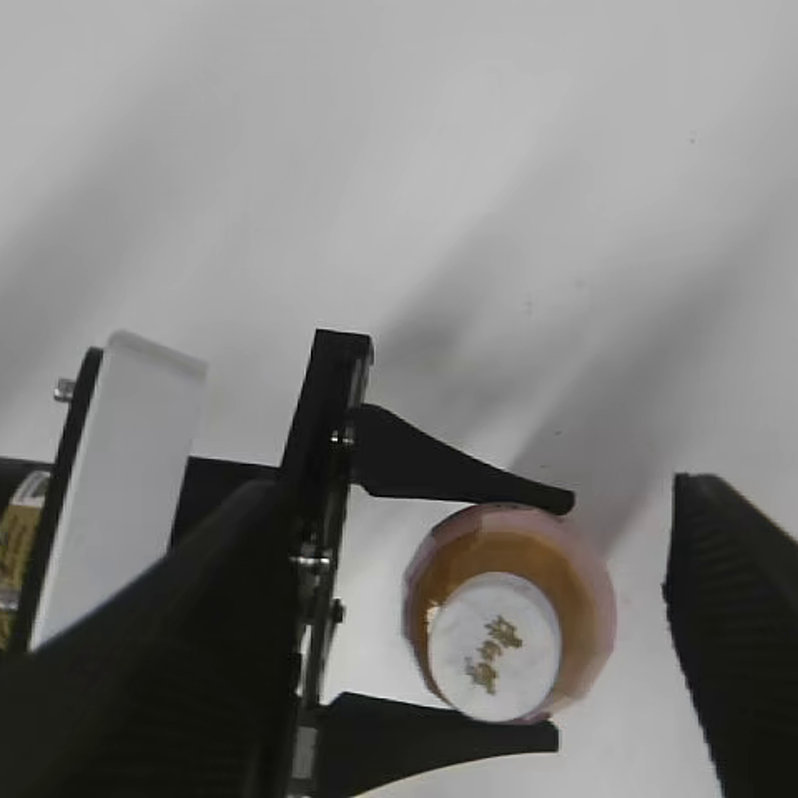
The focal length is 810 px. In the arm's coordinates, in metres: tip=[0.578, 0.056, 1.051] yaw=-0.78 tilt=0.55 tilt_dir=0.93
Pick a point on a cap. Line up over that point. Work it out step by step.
Cap: pixel (494, 642)
Going straight down, the gripper lands at: (510, 500)
Offset right in the image ≈ -0.002 m
Offset up in the image ≈ -0.028 m
Image right, in the arm's axes = (cos(yaw), sin(yaw)) = (cos(-0.78), sin(-0.78)) = (0.711, -0.703)
Image up, in the arm's axes = (-sin(yaw), cos(yaw)) = (0.703, 0.711)
Move = offset right × image right + offset up × image up = -0.002 × (0.711, -0.703) + (-0.028) × (0.703, 0.711) = (-0.021, -0.019) m
Target = tip + move = (0.578, 0.056) + (-0.021, -0.019) = (0.557, 0.037) m
Length of the move = √((-0.021)² + (-0.019)²) = 0.028 m
Lined up already (within 0.02 m)? 0.028 ≥ 0.02, so no
